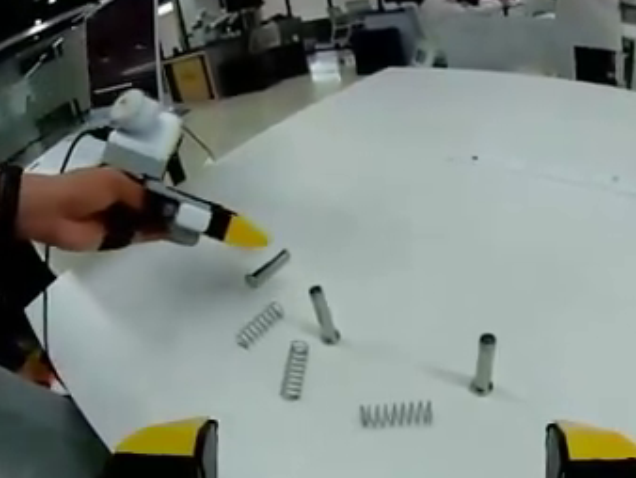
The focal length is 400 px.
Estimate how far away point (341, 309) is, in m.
0.37
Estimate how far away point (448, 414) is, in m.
0.27
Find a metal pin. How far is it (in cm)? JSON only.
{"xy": [330, 335], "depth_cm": 33.6}
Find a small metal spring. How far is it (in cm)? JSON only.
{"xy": [296, 358], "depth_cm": 33.1}
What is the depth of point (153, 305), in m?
0.41
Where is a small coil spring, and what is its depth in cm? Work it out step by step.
Pixel: (377, 414)
Opposite edges: (359, 417), (431, 412)
Span in the image = √((431 - 359)² + (417 - 412)²) = 72 px
Physical span ≈ 5.2 cm
Distance = focal length · physical span / span in the image = 400 · 5.2 / 72 = 28.9 cm
